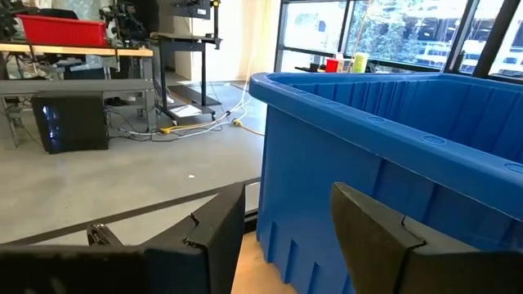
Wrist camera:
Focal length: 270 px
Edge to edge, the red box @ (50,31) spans 209 mm.
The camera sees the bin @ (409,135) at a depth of 123 mm.
